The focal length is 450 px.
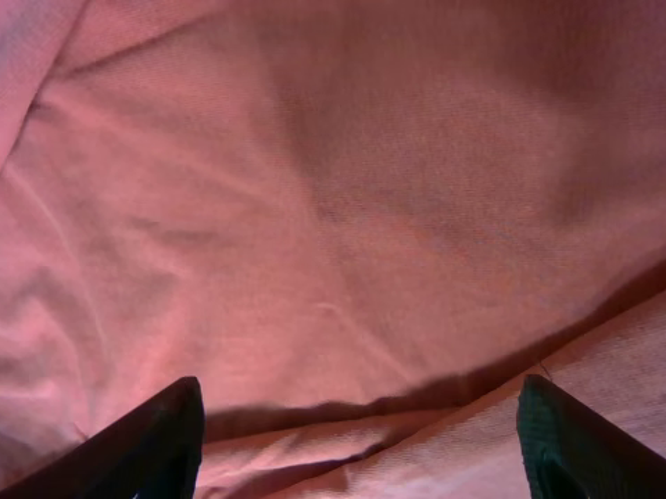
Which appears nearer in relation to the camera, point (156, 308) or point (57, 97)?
point (57, 97)

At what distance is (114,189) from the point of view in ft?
0.550

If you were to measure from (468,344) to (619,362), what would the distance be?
0.044 metres

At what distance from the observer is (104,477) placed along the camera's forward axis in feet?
0.202

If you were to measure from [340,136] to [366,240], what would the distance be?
0.033 meters

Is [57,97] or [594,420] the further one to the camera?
[57,97]

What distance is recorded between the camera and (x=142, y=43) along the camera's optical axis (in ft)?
0.453

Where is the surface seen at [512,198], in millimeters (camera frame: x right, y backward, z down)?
(49, -120, -14)

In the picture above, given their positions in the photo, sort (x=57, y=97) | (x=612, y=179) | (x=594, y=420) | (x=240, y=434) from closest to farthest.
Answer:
(x=594, y=420) → (x=612, y=179) → (x=57, y=97) → (x=240, y=434)

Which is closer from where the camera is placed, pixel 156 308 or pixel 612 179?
pixel 612 179

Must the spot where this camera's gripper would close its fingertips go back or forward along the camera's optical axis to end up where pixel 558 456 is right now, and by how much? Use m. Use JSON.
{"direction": "back", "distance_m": 0.019}

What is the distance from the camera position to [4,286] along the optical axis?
219 mm

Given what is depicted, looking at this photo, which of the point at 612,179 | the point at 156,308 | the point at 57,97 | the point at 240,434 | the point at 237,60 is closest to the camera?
the point at 612,179

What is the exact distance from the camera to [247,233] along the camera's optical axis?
0.156 m

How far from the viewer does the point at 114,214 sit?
0.173 metres

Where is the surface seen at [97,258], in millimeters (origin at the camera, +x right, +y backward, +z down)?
(-95, -187, 4)

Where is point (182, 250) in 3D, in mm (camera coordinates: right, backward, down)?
(-55, -170, 0)

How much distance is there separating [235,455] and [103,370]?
75 millimetres

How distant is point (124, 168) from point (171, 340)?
75 millimetres

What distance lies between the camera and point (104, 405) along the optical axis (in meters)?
0.234

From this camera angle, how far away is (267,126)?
13.5cm

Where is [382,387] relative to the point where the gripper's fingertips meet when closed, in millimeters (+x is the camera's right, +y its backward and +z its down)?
(13, -72, 17)

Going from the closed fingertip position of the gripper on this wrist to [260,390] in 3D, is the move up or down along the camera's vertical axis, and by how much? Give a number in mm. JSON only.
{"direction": "down", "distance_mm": 25}

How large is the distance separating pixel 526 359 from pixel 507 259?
1.44 inches

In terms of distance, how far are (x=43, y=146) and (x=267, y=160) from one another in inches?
3.59

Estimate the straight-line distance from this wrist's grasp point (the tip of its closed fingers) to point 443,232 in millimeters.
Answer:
60

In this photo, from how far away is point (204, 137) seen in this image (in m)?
0.145
